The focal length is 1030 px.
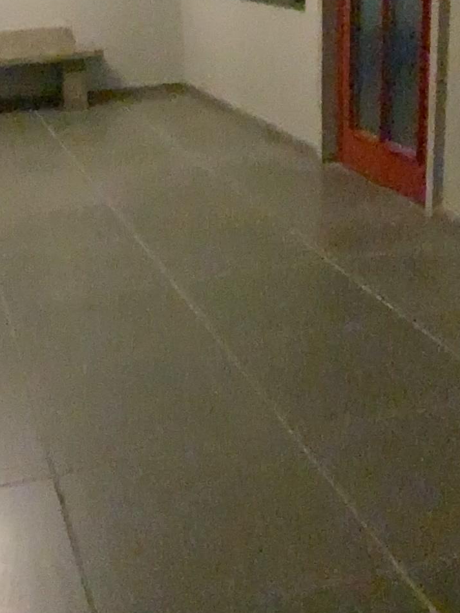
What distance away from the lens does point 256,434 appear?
296cm

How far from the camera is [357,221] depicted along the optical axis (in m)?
4.74

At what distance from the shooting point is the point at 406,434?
9.64 ft

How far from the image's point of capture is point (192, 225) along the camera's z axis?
480 cm

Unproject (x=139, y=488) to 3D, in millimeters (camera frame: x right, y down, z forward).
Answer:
(-238, 473, 2707)

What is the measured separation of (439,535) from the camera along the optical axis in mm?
2481

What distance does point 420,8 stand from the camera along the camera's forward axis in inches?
184

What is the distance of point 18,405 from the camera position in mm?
3181

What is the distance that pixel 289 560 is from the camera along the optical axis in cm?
240

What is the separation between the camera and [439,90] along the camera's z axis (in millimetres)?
4612

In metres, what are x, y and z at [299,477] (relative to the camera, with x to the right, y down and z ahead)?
(0.18, 0.45, 2.74)

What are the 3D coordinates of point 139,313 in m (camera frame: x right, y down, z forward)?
(-0.34, 0.03, 3.84)
